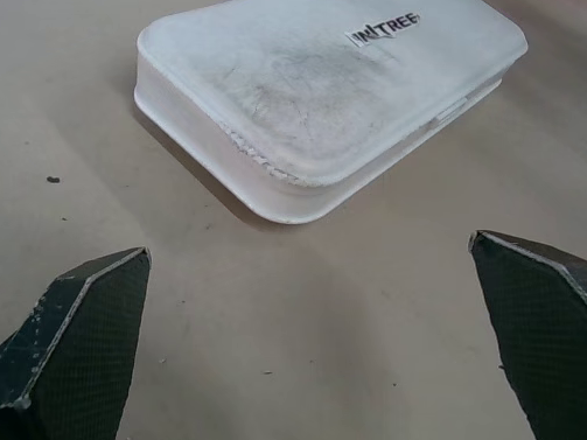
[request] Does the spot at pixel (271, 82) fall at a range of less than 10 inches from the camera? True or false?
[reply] True
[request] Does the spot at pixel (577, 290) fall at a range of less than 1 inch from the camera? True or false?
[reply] False
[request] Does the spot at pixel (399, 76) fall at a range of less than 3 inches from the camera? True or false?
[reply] False
